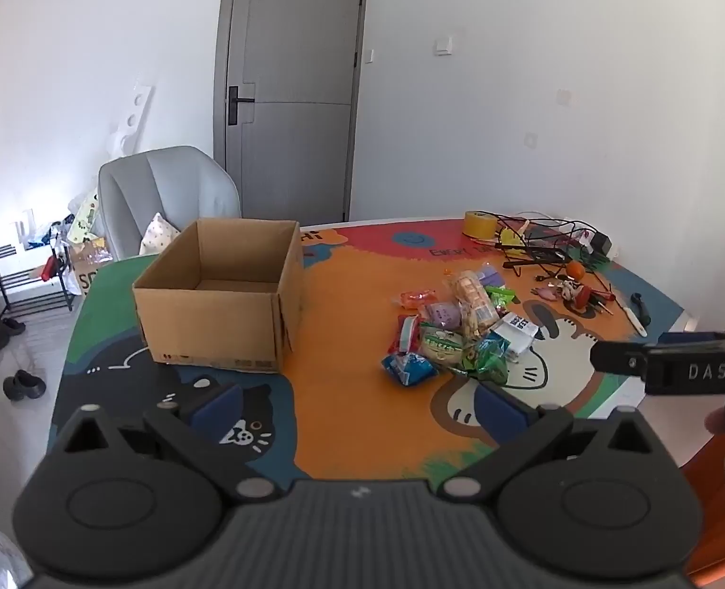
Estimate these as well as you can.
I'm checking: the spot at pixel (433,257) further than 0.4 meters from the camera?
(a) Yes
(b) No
a

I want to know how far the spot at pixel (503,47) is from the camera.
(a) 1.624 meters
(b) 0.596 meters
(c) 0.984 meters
c

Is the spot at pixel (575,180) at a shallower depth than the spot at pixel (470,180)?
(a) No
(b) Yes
b

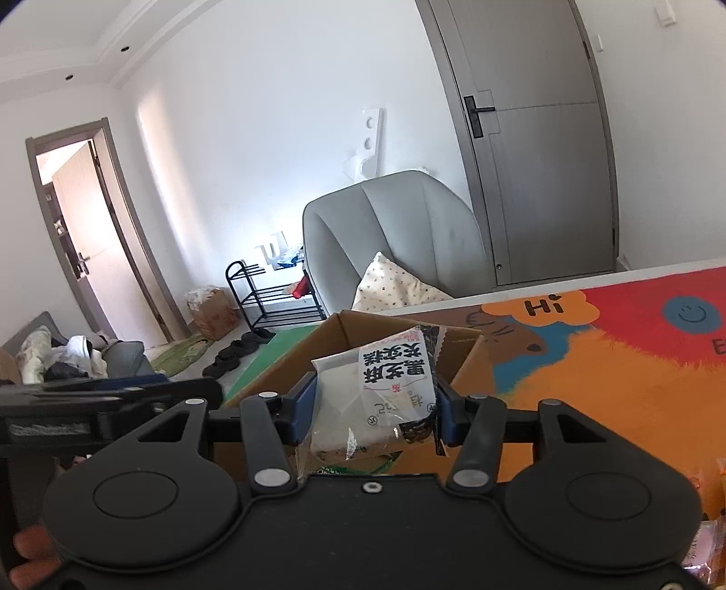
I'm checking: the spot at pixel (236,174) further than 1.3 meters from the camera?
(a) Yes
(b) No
a

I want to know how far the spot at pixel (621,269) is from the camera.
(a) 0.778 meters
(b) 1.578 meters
b

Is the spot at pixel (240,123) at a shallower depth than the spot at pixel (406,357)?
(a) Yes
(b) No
b

